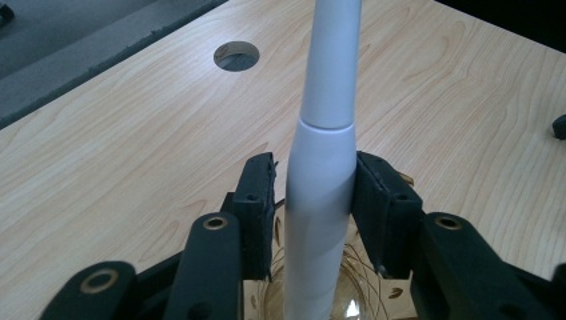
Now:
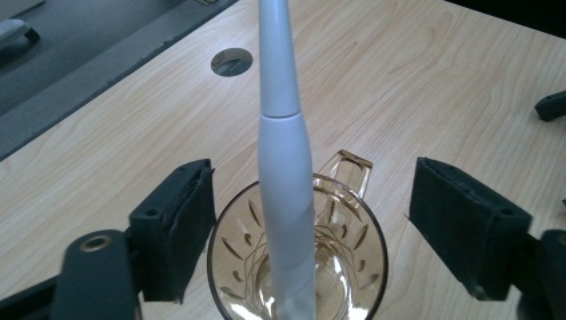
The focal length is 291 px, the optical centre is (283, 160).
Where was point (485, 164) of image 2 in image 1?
[504, 181]
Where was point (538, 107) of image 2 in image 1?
[555, 125]
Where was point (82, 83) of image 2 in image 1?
[60, 68]
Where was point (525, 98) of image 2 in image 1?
[540, 114]
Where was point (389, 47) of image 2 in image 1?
[402, 52]
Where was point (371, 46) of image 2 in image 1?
[385, 50]
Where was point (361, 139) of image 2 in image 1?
[376, 147]
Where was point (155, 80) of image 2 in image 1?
[151, 70]
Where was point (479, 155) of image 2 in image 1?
[498, 171]
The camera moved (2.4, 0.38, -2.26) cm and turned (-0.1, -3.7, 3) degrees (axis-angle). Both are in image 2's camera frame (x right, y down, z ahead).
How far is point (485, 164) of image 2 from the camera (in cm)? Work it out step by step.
Match in image 1: (504, 181)
Lens distortion: small
With the camera's turn undone = (504, 181) rotated by (0.1, 3.7, -3) degrees = (536, 169)
Parallax in x = 536 - 485 = 51 px
Pixels from centre = 536 - 283 = 253 px
Depth = (focal length * move right - pixels from centre * move ahead) / parallax = (291 * 2.4 - 253 * (-2.26)) / 51 = (698.4 - (-571.78)) / 51 = 1270.18 / 51 = 24.9 cm
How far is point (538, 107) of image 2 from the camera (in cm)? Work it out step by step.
Match in image 1: (555, 125)
Lens distortion: small
With the camera's turn undone = (555, 125) rotated by (0.1, 3.7, -3) degrees = (590, 106)
Parallax in x = 590 - 538 = 52 px
Pixels from centre = 590 - 283 = 307 px
Depth = (focal length * move right - pixels from centre * move ahead) / parallax = (291 * 2.4 - 307 * (-2.26)) / 52 = (698.4 - (-693.82)) / 52 = 1392.22 / 52 = 26.8 cm
